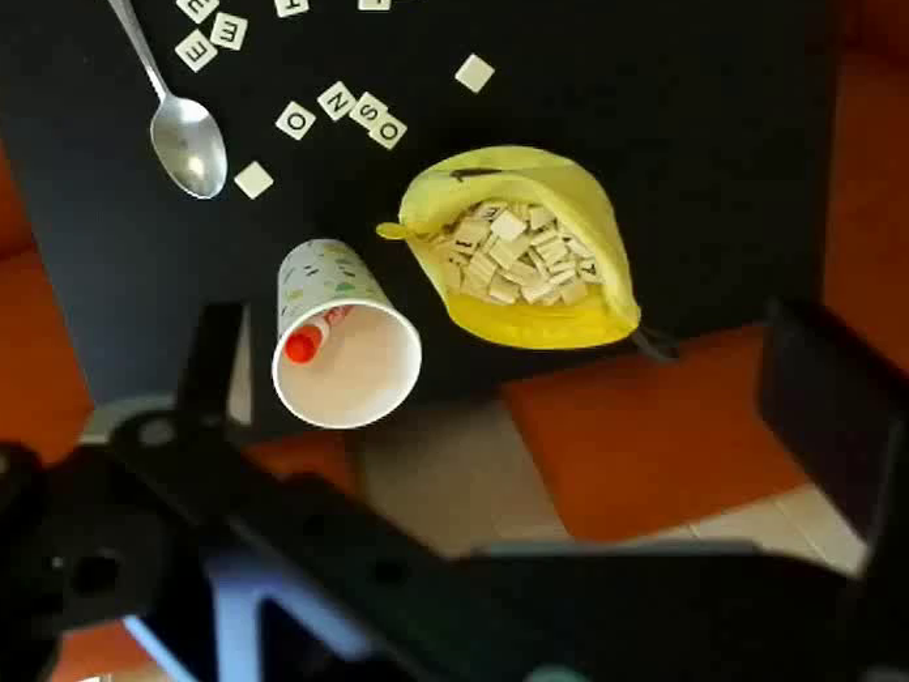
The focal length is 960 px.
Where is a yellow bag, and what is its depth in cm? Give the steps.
Pixel: (541, 328)
Edge pixels: (479, 150), (527, 349)
Size in the image = √((527 − 479)² + (349 − 150)²) = 205 px
True size ≈ 14.4 cm
Depth = focal length × true size ÷ size in the image = 960 × 14.4 ÷ 205 = 67.4 cm
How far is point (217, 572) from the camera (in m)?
0.096
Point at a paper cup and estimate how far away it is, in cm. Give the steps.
Pixel: (324, 264)
Edge pixels: (343, 429), (354, 250)
Size in the image = √((354 − 343)² + (429 − 250)²) = 179 px
True size ≈ 11.6 cm
Depth = focal length × true size ÷ size in the image = 960 × 11.6 ÷ 179 = 62.2 cm
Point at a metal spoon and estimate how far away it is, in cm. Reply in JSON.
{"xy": [190, 143], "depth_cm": 59.5}
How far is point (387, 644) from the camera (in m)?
0.076
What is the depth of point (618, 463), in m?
0.783
